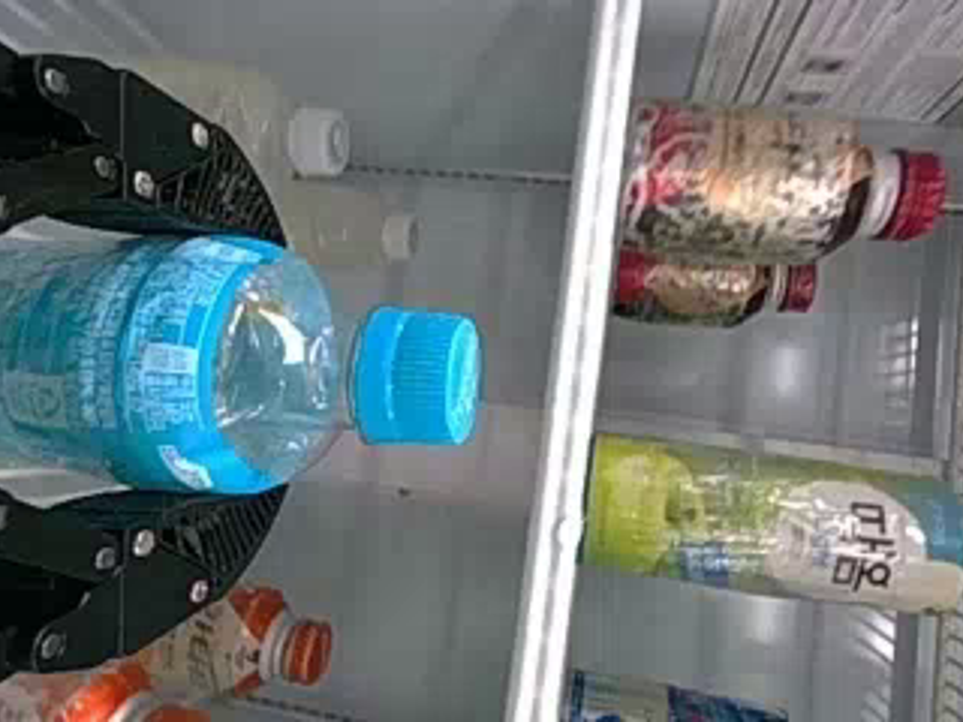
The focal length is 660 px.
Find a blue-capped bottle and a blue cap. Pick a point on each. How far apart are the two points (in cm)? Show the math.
Blue-capped bottle: pixel (161, 365), depth ≈ 12.8 cm
Blue cap: pixel (419, 368), depth ≈ 14.3 cm
Gap across the image ≈ 4.9 cm
Depth gap = 14.3 - 12.8 = 1.5 cm
Total distance = √(gap across the image² + depth gap²) = √(4.9² + 1.5²) = 5.1 cm
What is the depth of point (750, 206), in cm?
26.0
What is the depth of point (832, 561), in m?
0.243
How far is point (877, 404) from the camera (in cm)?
52.6
